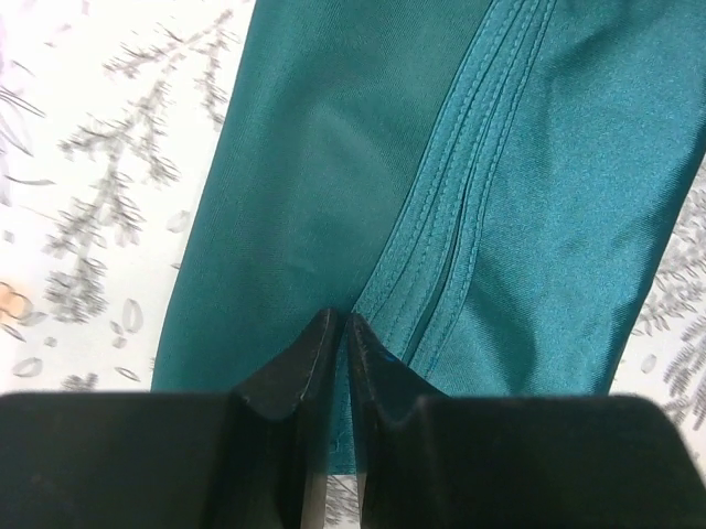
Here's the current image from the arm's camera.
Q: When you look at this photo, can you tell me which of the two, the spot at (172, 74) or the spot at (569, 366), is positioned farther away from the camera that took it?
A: spot at (569, 366)
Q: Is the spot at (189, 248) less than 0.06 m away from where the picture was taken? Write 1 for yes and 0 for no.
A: 0
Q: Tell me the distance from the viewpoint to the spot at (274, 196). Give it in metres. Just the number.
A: 0.139
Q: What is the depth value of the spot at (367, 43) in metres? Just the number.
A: 0.133
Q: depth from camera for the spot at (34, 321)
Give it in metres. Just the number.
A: 0.141
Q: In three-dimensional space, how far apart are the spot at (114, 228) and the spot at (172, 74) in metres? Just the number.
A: 0.052
